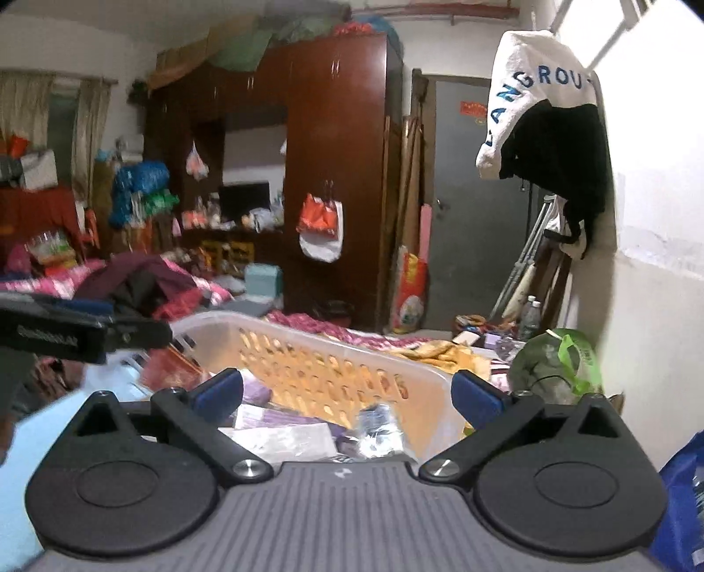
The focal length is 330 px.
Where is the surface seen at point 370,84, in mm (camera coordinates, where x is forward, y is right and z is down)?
(2017, 150, -1501)

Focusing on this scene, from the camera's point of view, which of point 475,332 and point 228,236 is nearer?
point 475,332

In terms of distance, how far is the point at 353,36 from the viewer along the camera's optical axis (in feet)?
6.348

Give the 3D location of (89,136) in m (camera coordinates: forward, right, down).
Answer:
(2.439, -2.868, -1.724)

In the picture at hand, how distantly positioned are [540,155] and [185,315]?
1265 millimetres

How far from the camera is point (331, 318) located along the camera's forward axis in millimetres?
2443

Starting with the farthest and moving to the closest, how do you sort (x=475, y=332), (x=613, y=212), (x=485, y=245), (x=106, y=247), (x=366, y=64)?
(x=106, y=247)
(x=485, y=245)
(x=366, y=64)
(x=475, y=332)
(x=613, y=212)

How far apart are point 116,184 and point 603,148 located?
12.386 feet

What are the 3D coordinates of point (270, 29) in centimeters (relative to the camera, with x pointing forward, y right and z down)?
(212.9, -69.6, -231.1)

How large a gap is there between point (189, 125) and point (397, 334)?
8.952 feet

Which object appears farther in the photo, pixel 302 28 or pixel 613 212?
pixel 302 28

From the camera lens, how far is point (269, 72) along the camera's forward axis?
222.0 centimetres

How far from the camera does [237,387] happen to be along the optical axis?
119 mm

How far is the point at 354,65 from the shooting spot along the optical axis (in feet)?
6.575

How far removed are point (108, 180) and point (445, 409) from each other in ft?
12.366

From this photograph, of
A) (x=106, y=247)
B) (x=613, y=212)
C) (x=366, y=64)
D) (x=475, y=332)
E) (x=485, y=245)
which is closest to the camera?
(x=613, y=212)

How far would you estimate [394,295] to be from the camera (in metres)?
2.512

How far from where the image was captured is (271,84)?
7.367 ft

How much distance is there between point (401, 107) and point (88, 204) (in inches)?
131.71

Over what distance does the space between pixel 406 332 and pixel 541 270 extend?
1.280 m

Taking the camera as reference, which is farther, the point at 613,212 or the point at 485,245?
the point at 485,245

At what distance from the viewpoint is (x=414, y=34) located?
224.4 cm

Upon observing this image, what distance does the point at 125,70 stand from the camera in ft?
8.298
